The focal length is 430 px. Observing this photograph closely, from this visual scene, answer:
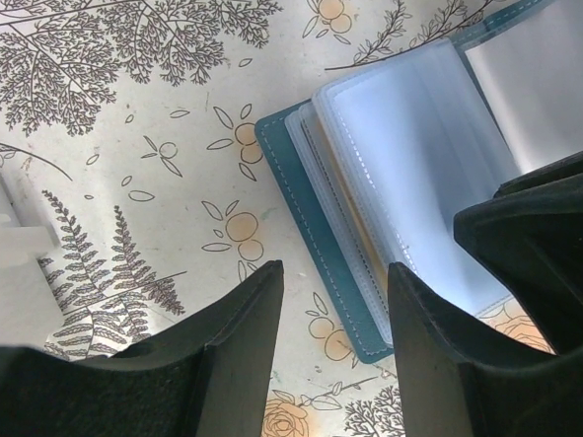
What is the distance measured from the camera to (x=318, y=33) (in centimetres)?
16.9

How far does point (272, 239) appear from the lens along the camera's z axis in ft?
0.559

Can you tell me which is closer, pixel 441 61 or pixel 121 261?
pixel 441 61

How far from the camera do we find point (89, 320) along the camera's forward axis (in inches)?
6.91

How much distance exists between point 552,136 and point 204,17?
0.141 metres

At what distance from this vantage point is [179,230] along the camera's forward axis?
0.173m

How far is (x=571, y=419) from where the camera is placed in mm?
36

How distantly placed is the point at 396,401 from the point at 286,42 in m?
0.151

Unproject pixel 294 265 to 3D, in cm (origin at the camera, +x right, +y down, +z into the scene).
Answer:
(0.2, 1.9, 17.0)

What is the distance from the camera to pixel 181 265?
173 millimetres

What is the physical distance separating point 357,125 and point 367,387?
0.103 metres

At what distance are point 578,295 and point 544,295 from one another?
0.061 feet

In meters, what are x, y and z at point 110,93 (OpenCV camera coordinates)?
(-0.070, -0.049, 0.175)

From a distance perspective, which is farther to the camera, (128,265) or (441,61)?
(128,265)

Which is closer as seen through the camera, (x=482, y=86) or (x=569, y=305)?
(x=569, y=305)

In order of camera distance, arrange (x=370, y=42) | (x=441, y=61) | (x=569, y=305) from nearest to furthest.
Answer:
1. (x=569, y=305)
2. (x=441, y=61)
3. (x=370, y=42)

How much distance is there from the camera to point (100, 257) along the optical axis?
0.175 meters

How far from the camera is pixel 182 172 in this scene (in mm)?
173

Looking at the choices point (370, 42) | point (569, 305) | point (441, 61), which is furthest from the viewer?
point (370, 42)

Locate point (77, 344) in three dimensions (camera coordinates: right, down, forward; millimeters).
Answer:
(-83, 49, 176)

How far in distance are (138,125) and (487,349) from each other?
152 mm

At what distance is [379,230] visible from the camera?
0.147 metres

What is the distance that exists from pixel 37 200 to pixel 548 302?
184 millimetres
